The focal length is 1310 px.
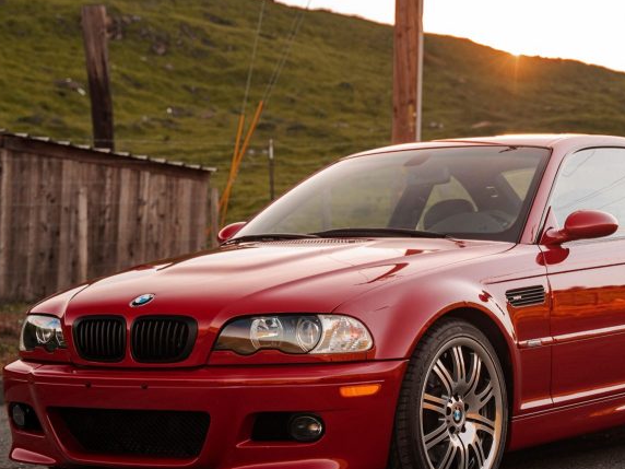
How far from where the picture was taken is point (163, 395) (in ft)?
15.9

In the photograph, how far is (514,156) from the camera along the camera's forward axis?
622 cm

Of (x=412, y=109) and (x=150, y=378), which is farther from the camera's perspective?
(x=412, y=109)

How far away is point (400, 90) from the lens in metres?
12.9

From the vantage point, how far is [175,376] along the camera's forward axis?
4.86 metres

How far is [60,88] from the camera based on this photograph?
73577 mm

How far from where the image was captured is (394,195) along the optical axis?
6.38 m

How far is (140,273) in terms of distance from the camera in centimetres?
560

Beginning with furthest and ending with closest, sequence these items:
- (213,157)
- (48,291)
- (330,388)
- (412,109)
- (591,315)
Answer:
(213,157) → (48,291) → (412,109) → (591,315) → (330,388)

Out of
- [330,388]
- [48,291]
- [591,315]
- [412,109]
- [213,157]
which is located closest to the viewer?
[330,388]

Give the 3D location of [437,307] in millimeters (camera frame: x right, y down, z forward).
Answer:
(483, 283, 5031)

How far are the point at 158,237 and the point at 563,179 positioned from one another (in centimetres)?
1255

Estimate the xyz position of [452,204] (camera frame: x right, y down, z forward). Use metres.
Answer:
(0.66, -0.14, 6.09)

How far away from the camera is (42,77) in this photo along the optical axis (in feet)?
247

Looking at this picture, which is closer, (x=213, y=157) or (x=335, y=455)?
(x=335, y=455)

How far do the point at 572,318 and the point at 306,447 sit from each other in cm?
150

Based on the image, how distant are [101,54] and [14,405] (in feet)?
40.2

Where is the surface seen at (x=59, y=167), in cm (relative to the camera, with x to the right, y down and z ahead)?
(-307, -81, 1615)

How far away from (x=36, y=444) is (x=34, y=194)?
10.6 m

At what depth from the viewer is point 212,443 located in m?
4.81

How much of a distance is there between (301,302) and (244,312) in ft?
0.70

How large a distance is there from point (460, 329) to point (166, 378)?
1161 mm
